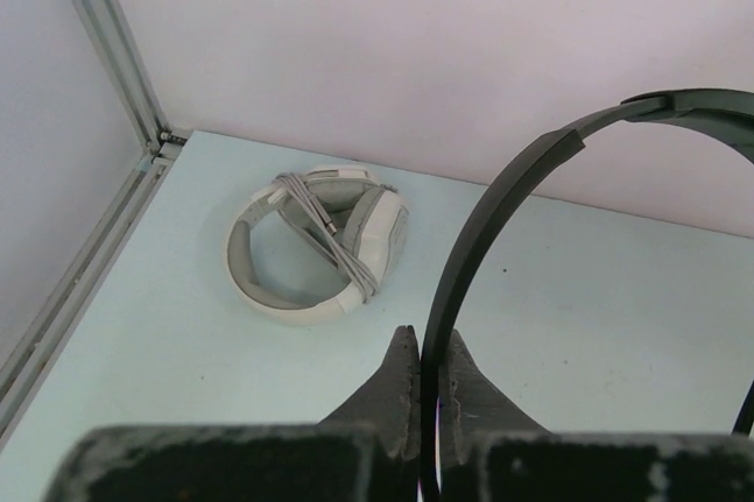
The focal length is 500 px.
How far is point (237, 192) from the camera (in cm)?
63.7
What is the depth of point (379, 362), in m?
0.541
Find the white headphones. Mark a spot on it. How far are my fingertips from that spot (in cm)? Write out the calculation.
Where the fingertips would meet: pixel (432, 340), depth ≈ 14.9 cm
White headphones: pixel (345, 212), depth ≈ 55.2 cm
Ahead = object depth - fingertip depth = 55.2 - 14.9 = 40.3 cm
Right of the fingertips ≈ -10.2 cm
Down from the fingertips ≈ -9.3 cm
Straight-line distance = √(ahead² + right² + down²) = √(40.3² + (-10.2)² + (-9.3)²) = 42.6 cm
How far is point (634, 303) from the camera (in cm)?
63.1
